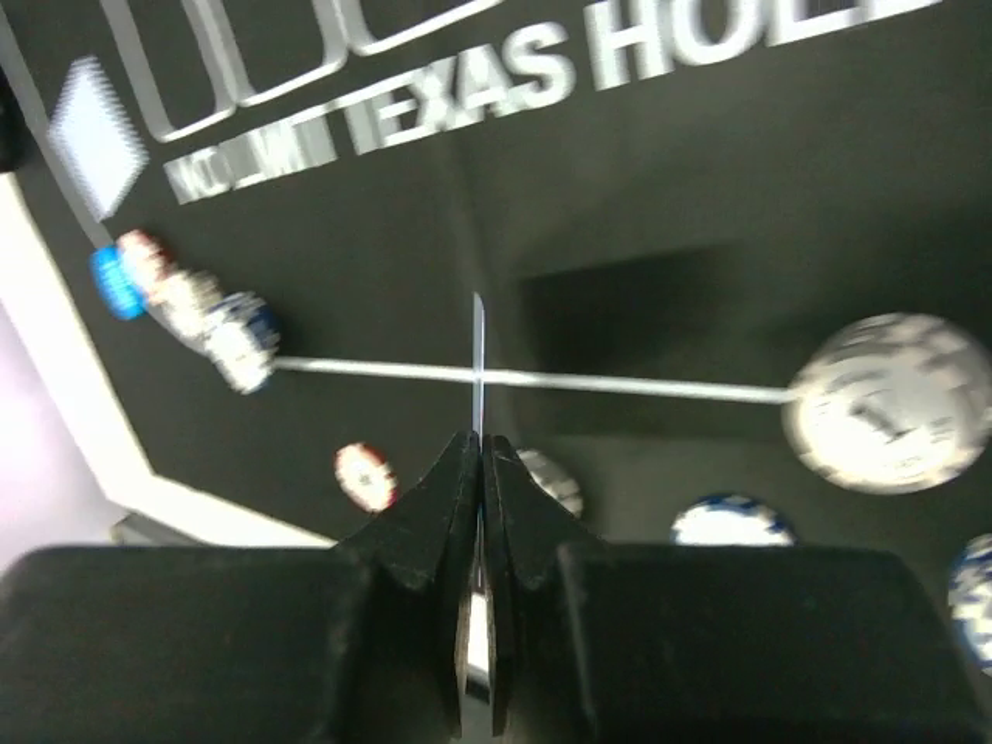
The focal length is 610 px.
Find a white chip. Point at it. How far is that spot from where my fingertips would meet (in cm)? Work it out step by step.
Where the fingertips would meet: at (480, 447), depth ≈ 14.9 cm
White chip: at (721, 520), depth ≈ 19.9 cm
Forward = object depth - fingertip depth = 19.9 - 14.9 = 5.0 cm
Right of the fingertips ≈ 7.8 cm
Down from the fingertips ≈ 3.0 cm
Total distance = √(forward² + right² + down²) = √(5.0² + 7.8² + 3.0²) = 9.7 cm
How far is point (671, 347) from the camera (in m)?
0.19
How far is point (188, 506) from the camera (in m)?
0.54
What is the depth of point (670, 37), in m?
0.16
